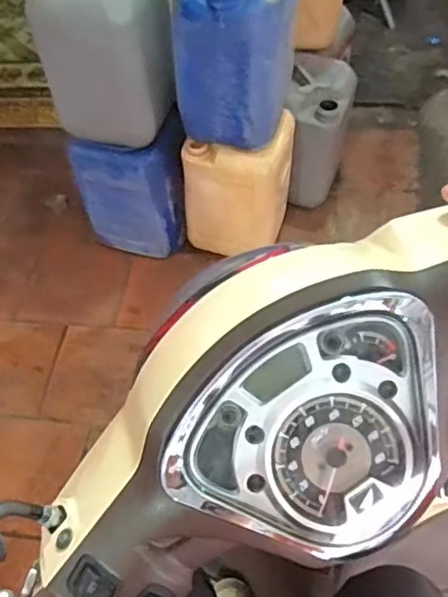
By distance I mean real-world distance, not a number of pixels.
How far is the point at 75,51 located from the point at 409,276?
1.209m

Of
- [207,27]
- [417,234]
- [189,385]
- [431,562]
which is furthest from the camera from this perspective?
[207,27]

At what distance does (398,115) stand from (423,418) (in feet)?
7.374

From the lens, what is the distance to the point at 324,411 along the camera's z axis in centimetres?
41.9

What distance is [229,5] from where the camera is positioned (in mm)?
1280

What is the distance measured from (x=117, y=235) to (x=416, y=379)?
1.469 m

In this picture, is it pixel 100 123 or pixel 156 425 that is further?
pixel 100 123

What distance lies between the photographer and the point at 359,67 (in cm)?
233.9

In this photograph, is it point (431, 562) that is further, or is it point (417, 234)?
point (431, 562)

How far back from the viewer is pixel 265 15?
4.208 ft

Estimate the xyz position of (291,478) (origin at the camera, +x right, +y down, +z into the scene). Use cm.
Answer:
(4.6, 12.3, 41.4)

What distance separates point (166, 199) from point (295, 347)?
133.7 centimetres

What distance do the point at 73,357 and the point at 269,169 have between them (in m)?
0.745

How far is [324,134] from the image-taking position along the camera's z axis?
180.0 cm

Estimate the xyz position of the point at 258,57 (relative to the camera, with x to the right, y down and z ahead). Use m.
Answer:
(0.073, -0.506, 1.340)

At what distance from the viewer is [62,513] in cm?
42.6

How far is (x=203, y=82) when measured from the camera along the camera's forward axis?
1400mm

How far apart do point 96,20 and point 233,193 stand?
53.3 centimetres

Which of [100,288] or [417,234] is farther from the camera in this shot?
[100,288]

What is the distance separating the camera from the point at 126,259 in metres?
1.949

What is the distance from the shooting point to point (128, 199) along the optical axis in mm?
1692

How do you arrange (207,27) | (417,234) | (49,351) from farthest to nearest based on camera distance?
(49,351), (207,27), (417,234)

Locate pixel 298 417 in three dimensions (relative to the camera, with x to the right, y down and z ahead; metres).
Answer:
(0.051, 0.082, 0.418)
